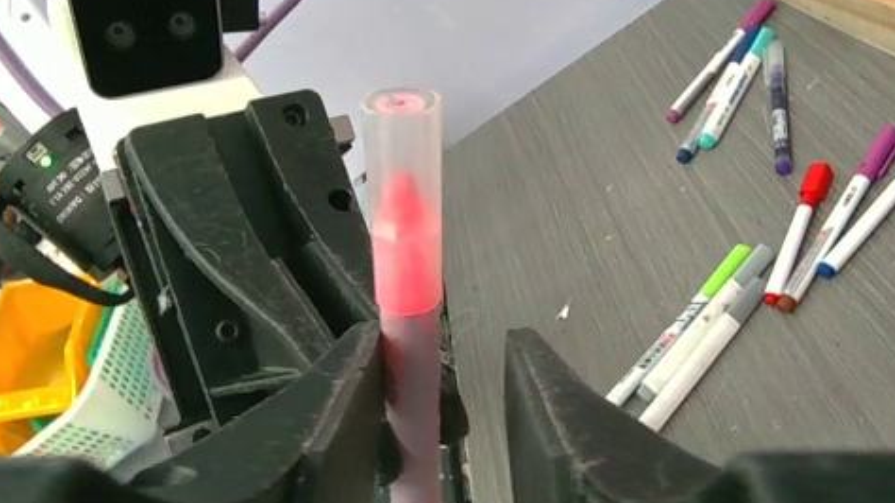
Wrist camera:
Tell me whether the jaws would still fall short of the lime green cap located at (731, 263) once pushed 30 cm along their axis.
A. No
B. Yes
A
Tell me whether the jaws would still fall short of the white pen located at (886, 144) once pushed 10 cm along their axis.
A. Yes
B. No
A
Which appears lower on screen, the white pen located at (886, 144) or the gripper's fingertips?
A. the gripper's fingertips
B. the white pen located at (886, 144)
A
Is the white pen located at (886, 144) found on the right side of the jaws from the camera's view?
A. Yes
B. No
A
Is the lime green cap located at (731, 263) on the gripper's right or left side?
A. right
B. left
A
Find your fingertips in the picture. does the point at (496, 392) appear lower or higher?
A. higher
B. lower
B
